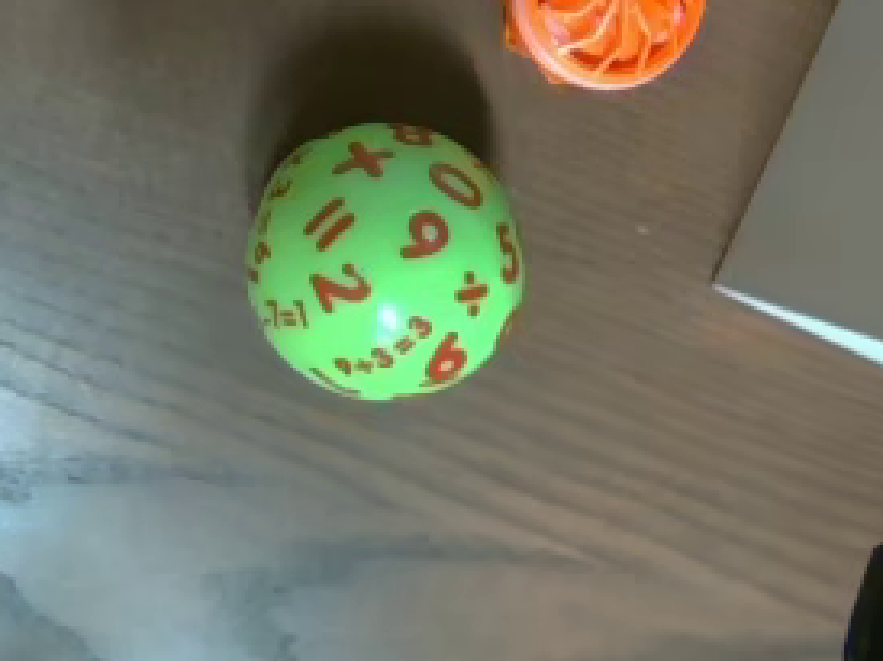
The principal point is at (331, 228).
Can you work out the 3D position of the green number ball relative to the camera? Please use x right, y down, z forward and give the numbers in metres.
(0.011, 0.010, 0.221)
